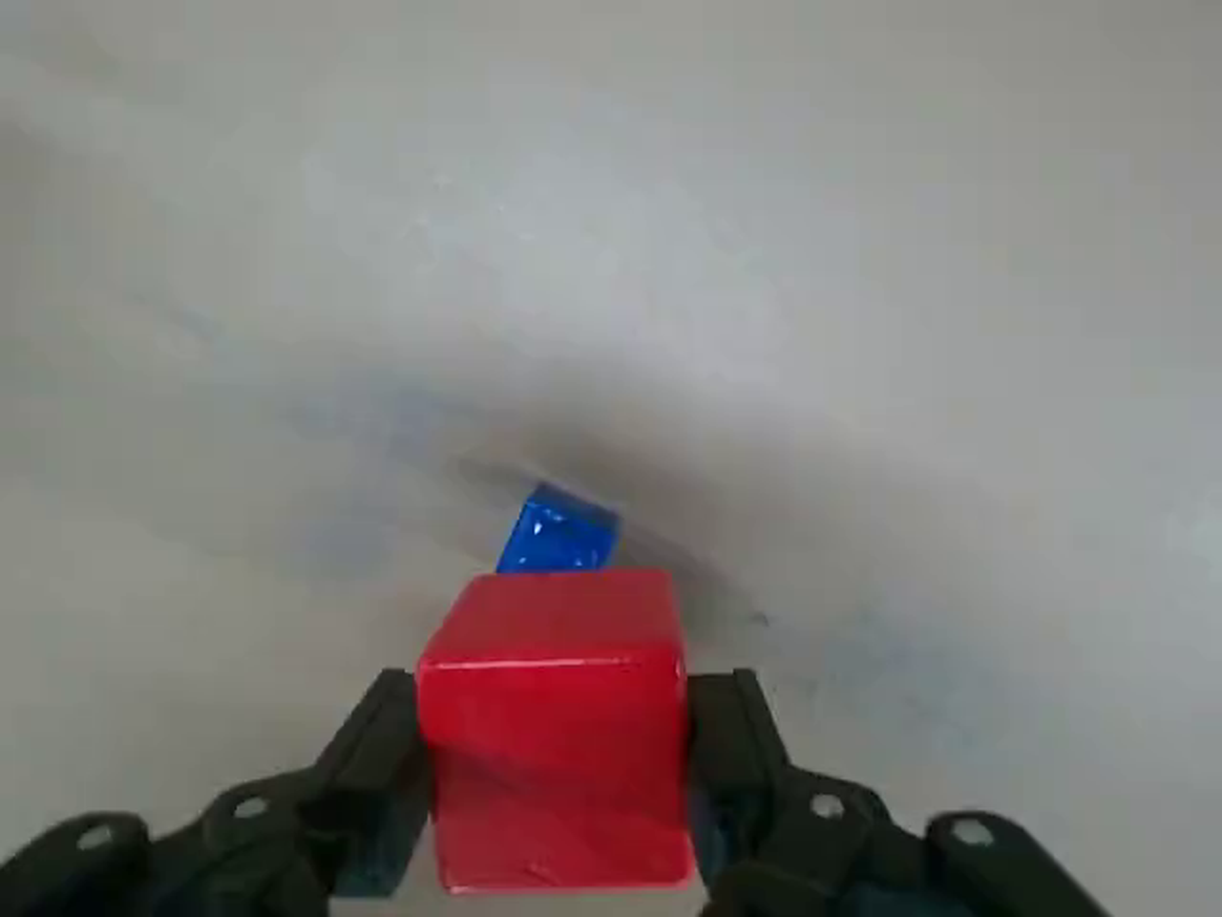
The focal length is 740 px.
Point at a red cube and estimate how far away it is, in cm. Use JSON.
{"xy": [548, 677], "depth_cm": 11.8}
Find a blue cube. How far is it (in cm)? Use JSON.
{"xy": [562, 533], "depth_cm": 23.1}
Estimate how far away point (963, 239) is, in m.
0.252
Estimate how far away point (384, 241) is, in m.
0.255
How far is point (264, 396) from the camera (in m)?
0.264
